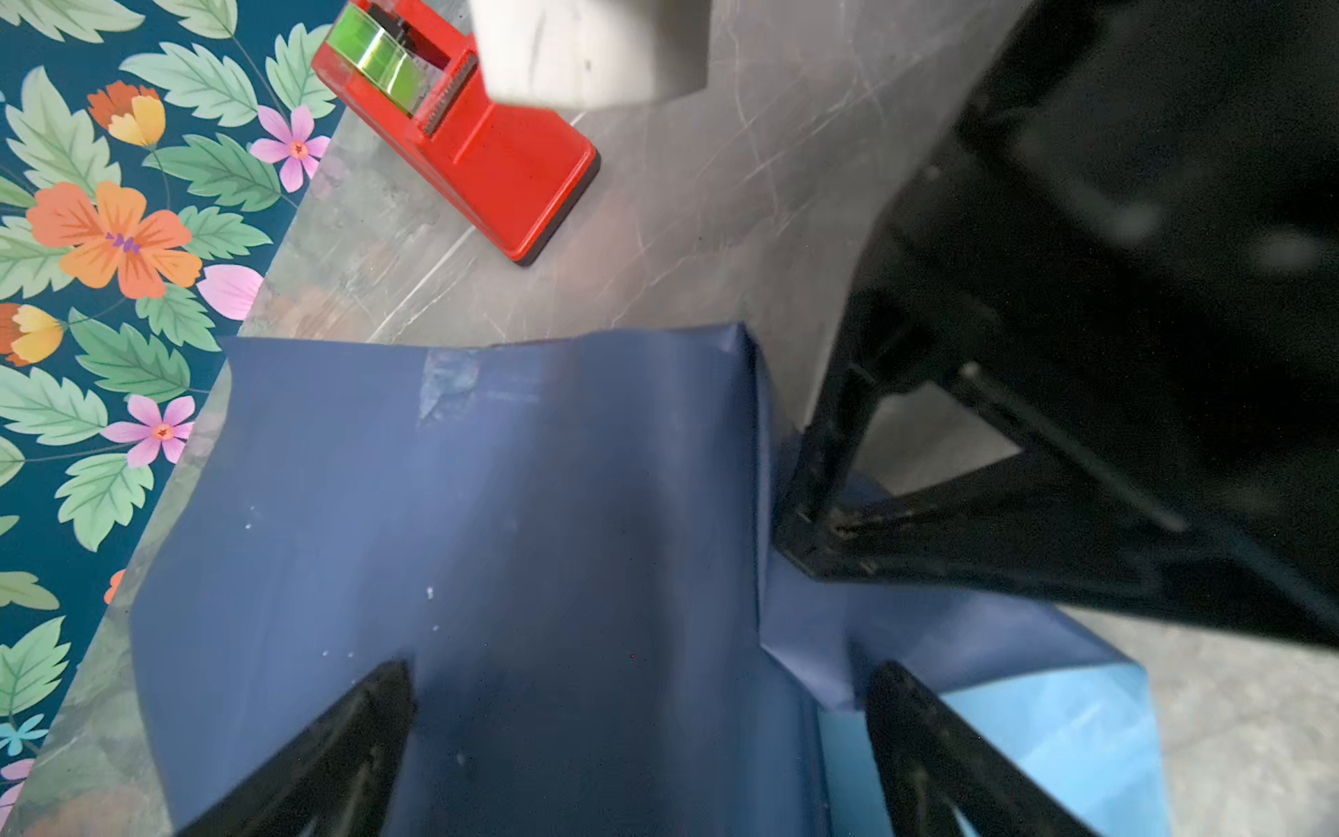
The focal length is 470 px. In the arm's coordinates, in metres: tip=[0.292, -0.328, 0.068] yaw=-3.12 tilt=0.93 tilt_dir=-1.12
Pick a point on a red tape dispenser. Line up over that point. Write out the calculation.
Red tape dispenser: pixel (464, 138)
Where the gripper would land: (731, 665)
Error right in the image ≈ -0.072 m
Error up in the image ≈ 0.175 m
Image right, in the arm's axes = (cos(yaw), sin(yaw)) = (cos(-3.12), sin(-3.12)) = (-1.000, -0.022)
Image up, in the arm's axes = (-sin(yaw), cos(yaw)) = (0.022, -1.000)
Move = error right × image right + error up × image up = -0.072 × (-1.000, -0.022) + 0.175 × (0.022, -1.000) = (0.076, -0.173) m
Goal = tip + move = (0.292, -0.328) + (0.076, -0.173) = (0.368, -0.501) m
Length of the move = √(0.076² + (-0.173)²) = 0.189 m
Lined up to begin with (within 0.02 m)? 0.189 ≥ 0.02, so no
